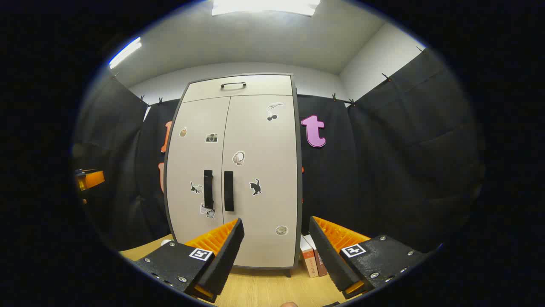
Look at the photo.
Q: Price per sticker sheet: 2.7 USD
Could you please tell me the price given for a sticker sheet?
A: The price given for a sticker sheet is 2.7 USD.
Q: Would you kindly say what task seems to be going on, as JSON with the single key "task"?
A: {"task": "approaching a closed cabinet, possibly to open it"}
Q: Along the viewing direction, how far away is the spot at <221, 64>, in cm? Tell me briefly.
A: Looks like 202.4 centimeters.
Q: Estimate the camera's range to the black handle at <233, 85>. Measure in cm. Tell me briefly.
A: Maybe 54.6 centimeters.
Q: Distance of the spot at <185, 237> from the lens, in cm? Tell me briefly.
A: Roughly 41.6 centimeters.
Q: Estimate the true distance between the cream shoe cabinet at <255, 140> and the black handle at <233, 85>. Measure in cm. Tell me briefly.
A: Around 35.1 centimeters, point to point.
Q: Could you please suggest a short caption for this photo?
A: Gripper facing a stickered cabinet
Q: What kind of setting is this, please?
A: Indoor area with black curtains
